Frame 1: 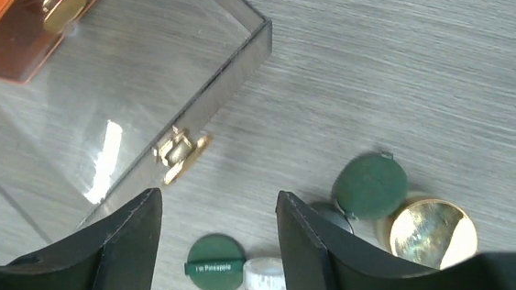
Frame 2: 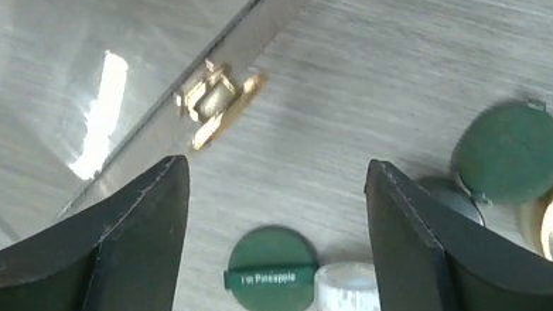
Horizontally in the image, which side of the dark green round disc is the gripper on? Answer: left
